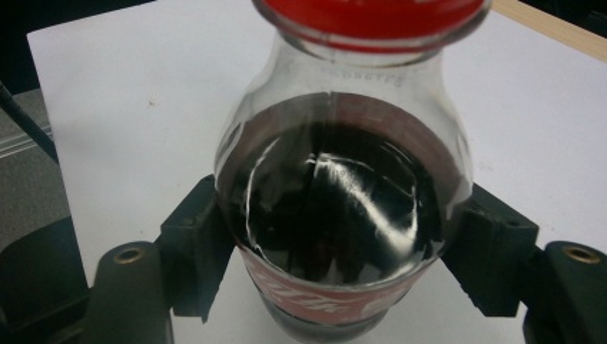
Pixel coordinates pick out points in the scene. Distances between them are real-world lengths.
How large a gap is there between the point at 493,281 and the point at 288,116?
0.062 m

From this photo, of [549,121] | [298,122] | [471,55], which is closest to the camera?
[298,122]

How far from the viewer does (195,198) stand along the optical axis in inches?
3.31

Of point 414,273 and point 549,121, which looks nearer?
point 414,273

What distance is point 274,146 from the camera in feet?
0.233

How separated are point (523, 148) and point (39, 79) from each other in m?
0.441

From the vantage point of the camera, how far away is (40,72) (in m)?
0.305

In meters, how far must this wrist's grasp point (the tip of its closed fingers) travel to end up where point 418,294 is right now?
0.110

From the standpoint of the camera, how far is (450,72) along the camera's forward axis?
1.008 ft

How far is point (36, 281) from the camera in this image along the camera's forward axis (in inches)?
10.23

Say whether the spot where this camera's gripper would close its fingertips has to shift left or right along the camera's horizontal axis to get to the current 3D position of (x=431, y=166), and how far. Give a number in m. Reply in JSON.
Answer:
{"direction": "right", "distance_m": 0.021}

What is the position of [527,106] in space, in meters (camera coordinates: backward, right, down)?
(-0.276, 0.201, -0.059)

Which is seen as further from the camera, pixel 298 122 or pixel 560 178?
pixel 560 178

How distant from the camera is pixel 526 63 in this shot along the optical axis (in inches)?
12.36

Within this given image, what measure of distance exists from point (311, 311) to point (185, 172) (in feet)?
0.597

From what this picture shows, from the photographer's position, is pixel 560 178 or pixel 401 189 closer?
pixel 401 189

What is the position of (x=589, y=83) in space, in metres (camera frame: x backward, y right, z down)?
(-0.293, 0.272, -0.084)

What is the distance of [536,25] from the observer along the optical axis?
36.4 centimetres

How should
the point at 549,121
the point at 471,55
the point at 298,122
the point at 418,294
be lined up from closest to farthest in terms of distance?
the point at 298,122
the point at 418,294
the point at 549,121
the point at 471,55

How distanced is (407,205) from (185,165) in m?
0.205

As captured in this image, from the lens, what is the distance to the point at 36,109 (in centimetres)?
115.1

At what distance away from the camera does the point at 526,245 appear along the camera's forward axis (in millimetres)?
70

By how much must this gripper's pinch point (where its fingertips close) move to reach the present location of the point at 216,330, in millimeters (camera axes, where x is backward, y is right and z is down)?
(-58, -56, 79)

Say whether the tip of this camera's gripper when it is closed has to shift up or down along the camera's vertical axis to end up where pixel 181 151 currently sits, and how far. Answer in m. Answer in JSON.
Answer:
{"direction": "up", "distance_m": 0.026}

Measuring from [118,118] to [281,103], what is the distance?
25.6 centimetres

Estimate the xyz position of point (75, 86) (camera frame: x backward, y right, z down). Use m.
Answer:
(-0.293, -0.216, -0.082)
